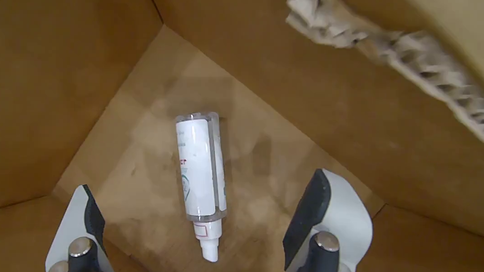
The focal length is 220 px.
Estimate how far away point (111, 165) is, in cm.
23.0
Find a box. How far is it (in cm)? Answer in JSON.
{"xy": [39, 103], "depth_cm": 15.3}
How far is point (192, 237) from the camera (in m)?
0.23
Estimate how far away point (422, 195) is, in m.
0.14
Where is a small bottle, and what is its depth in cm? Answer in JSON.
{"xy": [200, 178], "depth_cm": 19.2}
